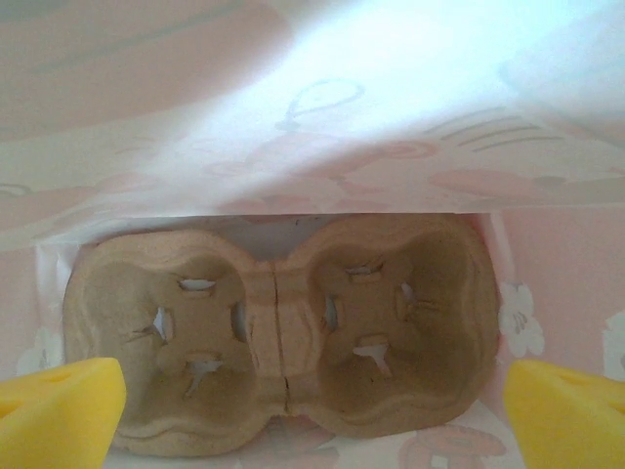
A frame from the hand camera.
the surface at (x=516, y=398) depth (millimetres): 89
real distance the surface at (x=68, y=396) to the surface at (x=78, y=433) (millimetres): 10
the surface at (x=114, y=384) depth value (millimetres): 91
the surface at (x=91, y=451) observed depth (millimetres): 82
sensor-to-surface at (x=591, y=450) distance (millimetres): 67
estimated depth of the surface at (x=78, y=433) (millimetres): 78
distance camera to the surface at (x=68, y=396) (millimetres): 74
